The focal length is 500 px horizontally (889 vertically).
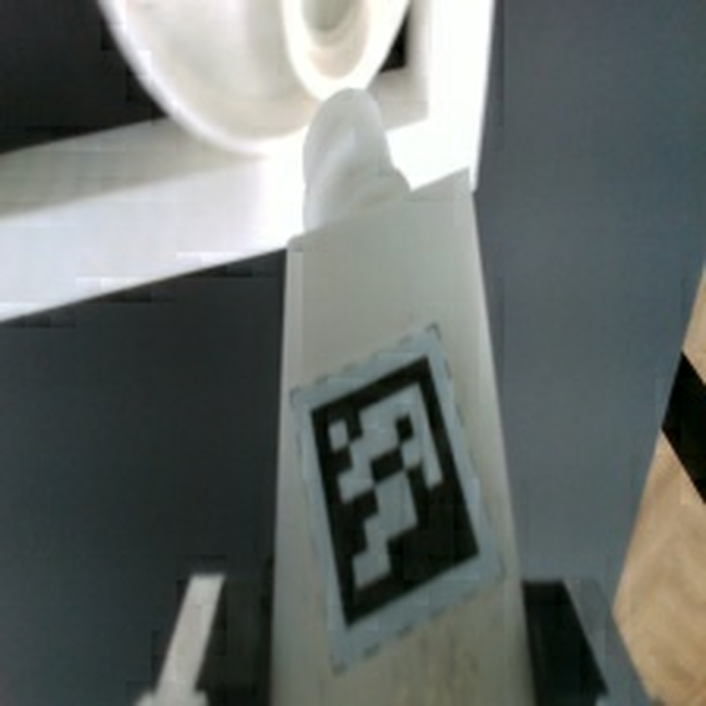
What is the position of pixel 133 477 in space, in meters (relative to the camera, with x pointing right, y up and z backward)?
(-0.106, -0.035, -0.236)

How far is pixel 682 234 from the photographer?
263 millimetres

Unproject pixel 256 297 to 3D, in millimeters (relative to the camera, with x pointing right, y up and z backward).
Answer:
(-45, 12, -219)

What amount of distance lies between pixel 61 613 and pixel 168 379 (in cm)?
10.1

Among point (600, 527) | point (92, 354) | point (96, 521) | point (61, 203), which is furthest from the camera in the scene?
point (600, 527)

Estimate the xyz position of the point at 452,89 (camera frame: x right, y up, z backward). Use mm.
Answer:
(33, 51, -175)

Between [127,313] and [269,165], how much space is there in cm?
8.1

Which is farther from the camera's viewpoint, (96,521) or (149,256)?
(96,521)

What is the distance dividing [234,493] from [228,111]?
123 mm

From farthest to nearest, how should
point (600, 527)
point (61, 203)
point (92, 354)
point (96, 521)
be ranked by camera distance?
point (600, 527)
point (96, 521)
point (92, 354)
point (61, 203)

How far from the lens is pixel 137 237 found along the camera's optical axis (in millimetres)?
167

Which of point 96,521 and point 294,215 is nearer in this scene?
point 294,215

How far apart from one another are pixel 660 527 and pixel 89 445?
5.490 feet

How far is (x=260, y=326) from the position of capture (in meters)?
0.22

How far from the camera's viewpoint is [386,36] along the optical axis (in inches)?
6.33

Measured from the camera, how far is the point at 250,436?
0.24 m

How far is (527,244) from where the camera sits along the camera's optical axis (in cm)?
24.2

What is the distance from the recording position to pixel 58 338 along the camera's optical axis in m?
0.20

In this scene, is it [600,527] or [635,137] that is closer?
[635,137]

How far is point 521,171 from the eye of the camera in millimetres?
227

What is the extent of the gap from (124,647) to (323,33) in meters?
0.22

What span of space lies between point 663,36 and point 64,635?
1.090ft

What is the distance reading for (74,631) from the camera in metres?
0.26
